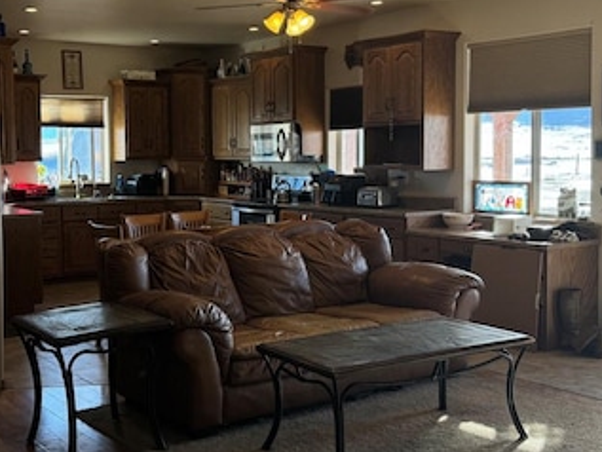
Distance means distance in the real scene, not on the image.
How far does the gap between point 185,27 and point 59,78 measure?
1.92m

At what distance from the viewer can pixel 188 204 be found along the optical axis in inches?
373

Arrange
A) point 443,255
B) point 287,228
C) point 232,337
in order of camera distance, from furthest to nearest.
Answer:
point 443,255
point 287,228
point 232,337

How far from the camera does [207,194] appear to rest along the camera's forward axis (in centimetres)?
990

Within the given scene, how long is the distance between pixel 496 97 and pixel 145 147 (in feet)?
14.5

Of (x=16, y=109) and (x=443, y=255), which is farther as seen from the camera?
(x=16, y=109)

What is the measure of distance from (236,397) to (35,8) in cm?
452

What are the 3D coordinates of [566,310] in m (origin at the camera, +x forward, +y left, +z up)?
(5.96, -1.83, -0.58)

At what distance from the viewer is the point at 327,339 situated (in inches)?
152

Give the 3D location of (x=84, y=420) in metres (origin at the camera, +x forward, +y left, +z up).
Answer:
(4.29, 1.14, -1.02)

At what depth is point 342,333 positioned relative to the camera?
3.97 metres

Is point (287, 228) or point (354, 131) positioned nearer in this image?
point (287, 228)

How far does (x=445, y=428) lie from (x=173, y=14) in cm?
474

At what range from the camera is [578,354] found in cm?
590

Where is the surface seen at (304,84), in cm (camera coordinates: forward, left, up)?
(828, -3, 142)

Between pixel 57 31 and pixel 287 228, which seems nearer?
pixel 287 228

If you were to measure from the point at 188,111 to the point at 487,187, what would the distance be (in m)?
4.07

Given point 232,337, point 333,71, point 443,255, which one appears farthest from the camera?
point 333,71

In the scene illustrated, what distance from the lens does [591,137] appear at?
6290 mm

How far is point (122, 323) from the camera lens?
366 cm

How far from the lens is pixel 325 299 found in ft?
16.8

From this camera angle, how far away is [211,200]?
9269 millimetres

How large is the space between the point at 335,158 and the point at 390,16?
162 centimetres
